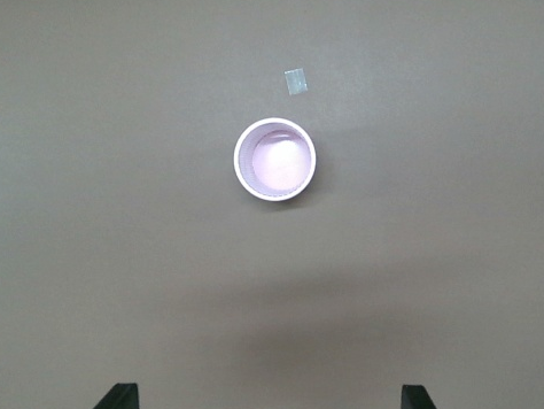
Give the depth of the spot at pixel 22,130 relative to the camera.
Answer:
About 61.6 centimeters.
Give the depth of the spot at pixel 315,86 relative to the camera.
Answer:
About 57.4 centimeters.
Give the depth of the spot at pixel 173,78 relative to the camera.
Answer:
About 59.1 centimeters.
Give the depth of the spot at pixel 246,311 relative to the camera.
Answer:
About 60.6 centimeters.
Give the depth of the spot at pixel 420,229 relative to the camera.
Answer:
About 57.4 centimeters.
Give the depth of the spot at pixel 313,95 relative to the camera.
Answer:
About 57.5 centimeters.
